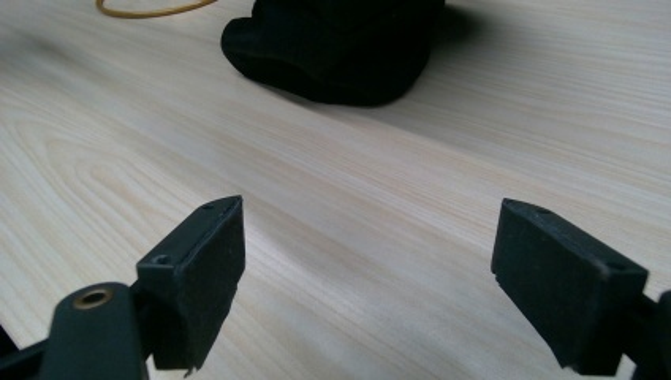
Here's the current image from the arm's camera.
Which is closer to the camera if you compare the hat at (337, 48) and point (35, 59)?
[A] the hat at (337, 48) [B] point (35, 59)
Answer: A
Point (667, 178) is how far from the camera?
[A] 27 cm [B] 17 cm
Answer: B
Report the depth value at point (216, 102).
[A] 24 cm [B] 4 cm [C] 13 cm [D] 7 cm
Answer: A
